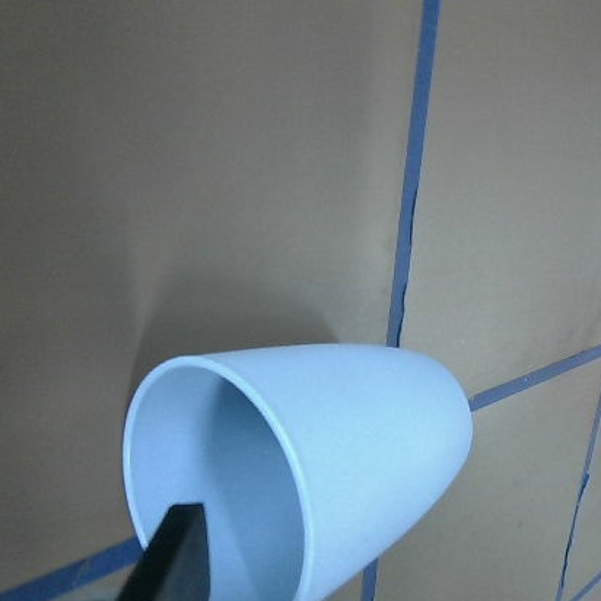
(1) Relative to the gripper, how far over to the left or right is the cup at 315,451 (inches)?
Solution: left 0.9
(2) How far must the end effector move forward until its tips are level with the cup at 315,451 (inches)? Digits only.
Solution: 0.3
